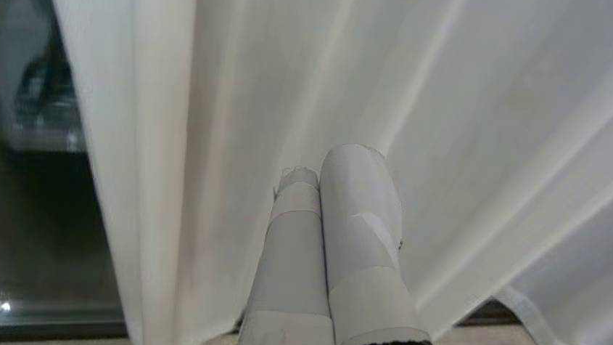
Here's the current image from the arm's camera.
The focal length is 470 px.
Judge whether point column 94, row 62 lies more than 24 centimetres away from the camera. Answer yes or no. yes
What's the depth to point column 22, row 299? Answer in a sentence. Relative to the camera, point column 22, row 299 sits at a depth of 104.6 centimetres.
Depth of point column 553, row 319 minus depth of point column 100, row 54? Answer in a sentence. The difference in camera distance, point column 553, row 319 minus point column 100, row 54, is 86.6 centimetres.
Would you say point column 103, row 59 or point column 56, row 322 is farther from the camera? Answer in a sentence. Between point column 103, row 59 and point column 56, row 322, the one lying at greater depth is point column 56, row 322.
